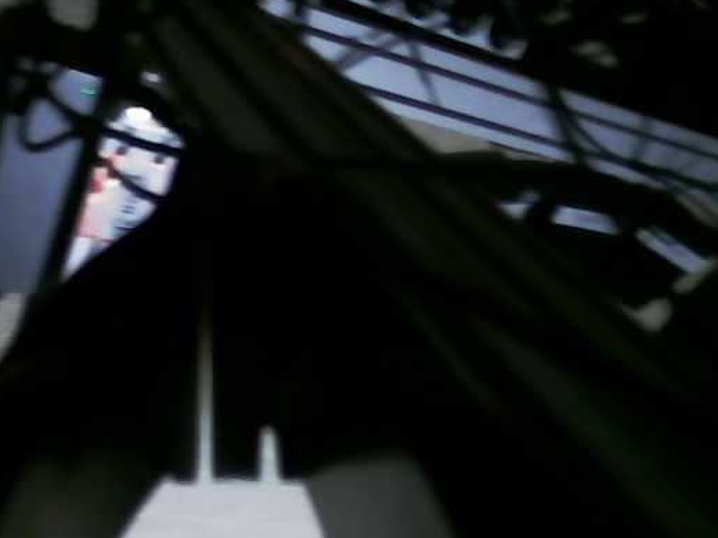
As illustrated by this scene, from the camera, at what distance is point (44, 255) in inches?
23.33

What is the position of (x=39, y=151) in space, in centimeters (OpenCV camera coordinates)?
(-24.5, -9.0, 54.6)

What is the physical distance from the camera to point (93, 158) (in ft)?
1.837

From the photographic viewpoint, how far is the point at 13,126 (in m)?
0.531

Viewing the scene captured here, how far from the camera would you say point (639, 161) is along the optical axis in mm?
789

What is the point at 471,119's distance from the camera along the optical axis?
2.285 ft

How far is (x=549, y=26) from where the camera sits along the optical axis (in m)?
0.679

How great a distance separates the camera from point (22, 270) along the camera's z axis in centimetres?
59.3

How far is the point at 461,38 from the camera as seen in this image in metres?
0.649

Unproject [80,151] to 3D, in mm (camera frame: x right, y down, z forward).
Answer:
(-215, -91, 555)

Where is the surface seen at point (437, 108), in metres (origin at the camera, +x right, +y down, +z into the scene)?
(0.064, -0.139, 0.675)

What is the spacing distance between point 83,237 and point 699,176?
2.018 ft

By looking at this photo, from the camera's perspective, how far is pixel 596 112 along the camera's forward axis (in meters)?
0.742
